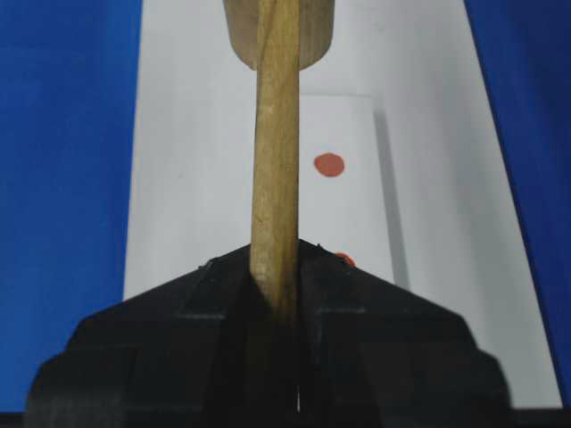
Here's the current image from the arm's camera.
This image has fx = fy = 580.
I need to know: is the point at <436, 17> nearer the camera than the point at <238, 158> is? Reply YES or NO.
NO.
How far is the point at <281, 367> from where the picture was taken?
About 12.0 cm.
Range to the point at <448, 176>?
About 35.6 cm.
Is the camera more than 20 cm away from the point at <483, 93>? Reply YES or NO.
YES.
i need the depth for the point at <441, 282>
About 32.7 cm.
i need the depth for the point at <61, 327>
About 30.7 cm.
